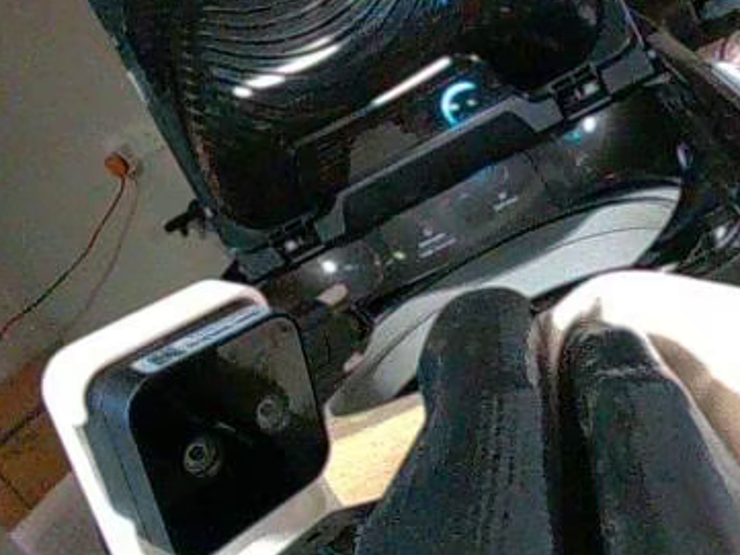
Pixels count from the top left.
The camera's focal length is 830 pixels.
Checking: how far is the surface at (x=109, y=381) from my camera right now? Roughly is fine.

0.16 m.

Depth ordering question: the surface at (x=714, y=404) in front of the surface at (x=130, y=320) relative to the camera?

Yep.

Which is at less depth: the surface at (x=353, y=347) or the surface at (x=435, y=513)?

The surface at (x=435, y=513).

